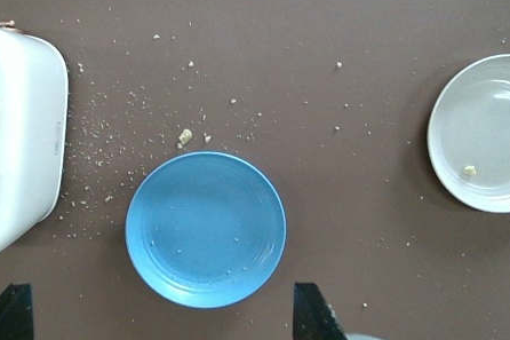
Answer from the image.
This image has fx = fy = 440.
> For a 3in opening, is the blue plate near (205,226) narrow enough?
no
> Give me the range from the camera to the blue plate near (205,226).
56.4cm
